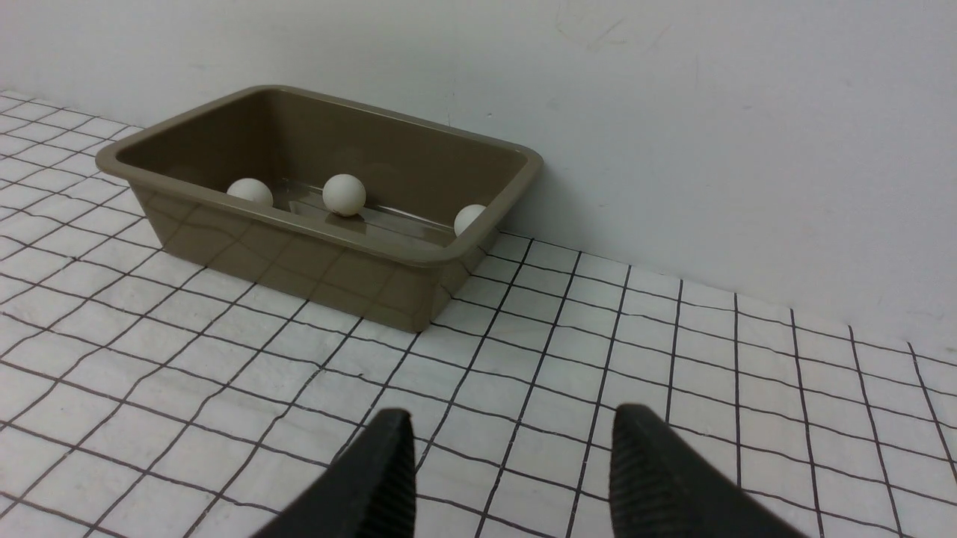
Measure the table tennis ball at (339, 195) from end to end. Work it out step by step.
Actual size ≈ 4.0 cm
Edges: (322, 195), (365, 195)
Size in pixels = 365 − 322 = 43 px
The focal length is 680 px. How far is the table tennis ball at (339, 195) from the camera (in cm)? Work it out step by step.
Depth = focal length × actual size ÷ size in pixels = 680 × 4.0 ÷ 43 = 63.3 cm
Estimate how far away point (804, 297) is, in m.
0.602
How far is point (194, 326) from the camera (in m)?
0.504
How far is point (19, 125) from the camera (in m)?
0.751
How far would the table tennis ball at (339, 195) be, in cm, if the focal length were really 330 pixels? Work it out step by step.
Depth = focal length × actual size ÷ size in pixels = 330 × 4.0 ÷ 43 = 30.7 cm
